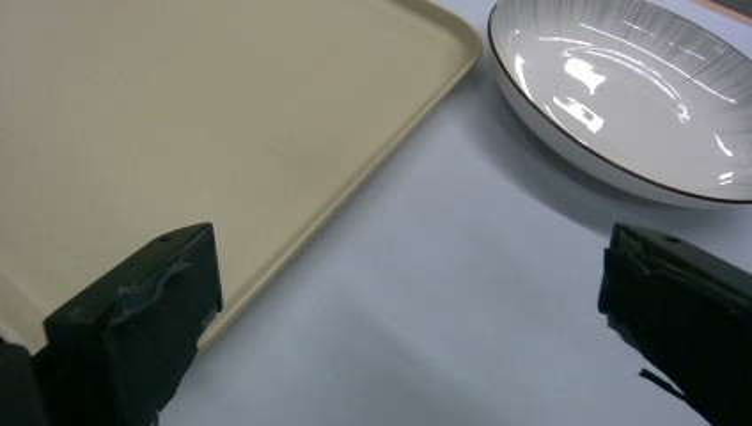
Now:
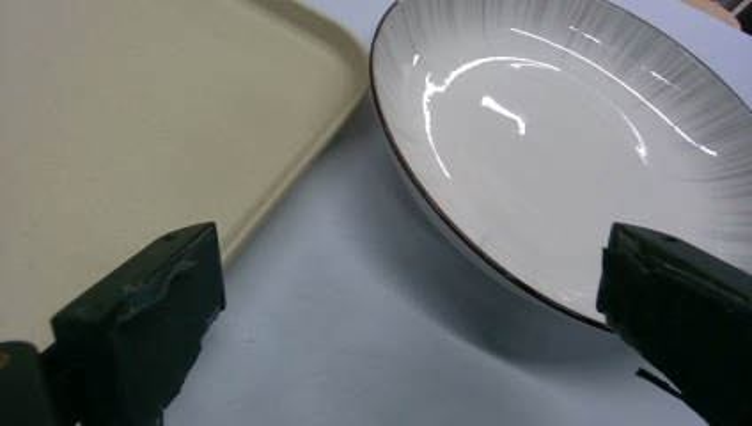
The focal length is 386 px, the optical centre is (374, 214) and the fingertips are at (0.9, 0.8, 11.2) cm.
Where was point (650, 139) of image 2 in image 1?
[693, 106]
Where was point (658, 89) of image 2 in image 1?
[701, 68]
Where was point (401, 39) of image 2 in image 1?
[503, 26]
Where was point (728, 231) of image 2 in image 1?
out of view
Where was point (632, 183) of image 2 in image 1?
[676, 135]
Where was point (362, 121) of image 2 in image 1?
[474, 78]
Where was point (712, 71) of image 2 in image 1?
[742, 55]
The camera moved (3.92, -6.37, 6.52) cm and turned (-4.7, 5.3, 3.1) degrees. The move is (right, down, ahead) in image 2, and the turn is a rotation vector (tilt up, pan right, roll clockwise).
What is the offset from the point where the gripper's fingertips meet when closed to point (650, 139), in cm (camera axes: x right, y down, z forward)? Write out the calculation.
Same point in image 1: (693, 106)
Lens distortion: small
Without the rotation = (693, 106) rotated by (4.7, -5.3, -3.1) degrees = (638, 64)
Parallax in y = 64 − 139 = -75 px
Pixels from centre = 64 − 214 = -150 px
Depth = (focal length × move down − pixels from centre × move ahead) ÷ parallax = (386 × (-6.37) − (-150) × 6.52) ÷ (-75) = (-2458.82 − (-978)) ÷ (-75) = -1480.82 ÷ (-75) = 19.7 cm
Right of the camera = (x − centre x) × depth ÷ focal length = (650 − 374) × 19.7 ÷ 386 = 14.1 cm
Down from the camera = (y − centre y) × depth ÷ focal length = (139 − 214) × 19.7 ÷ 386 = -3.8 cm
Offset = (right, down, depth) − fingertips = (14.1, -3.8, 19.7) − (0.9, 0.8, 11.2) = (13.2, -4.6, 8.5) cm
Between the fingers? no
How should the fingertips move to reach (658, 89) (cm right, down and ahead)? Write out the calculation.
Same point in image 1: (701, 68)
Lens distortion: small
Without the rotation = (701, 68) rotated by (4.7, -5.3, -3.1) degrees = (645, 26)
Parallax in y = 26 − 89 = -63 px
Pixels from centre = 26 − 214 = -188 px
Depth = (focal length × move down − pixels from centre × move ahead) ÷ parallax = (386 × (-6.37) − (-188) × 6.52) ÷ (-63) = (-2458.82 − (-1225.76)) ÷ (-63) = -1233.06 ÷ (-63) = 19.6 cm
Right of the camera ≈ 14.6 cm
Down from the camera ≈ -6.4 cm
Offset = (right, down, depth) − fingertips = (14.6, -6.4, 19.6) − (0.9, 0.8, 11.2) = (13.7, -7.2, 8.4) cm
Between the fingers? no
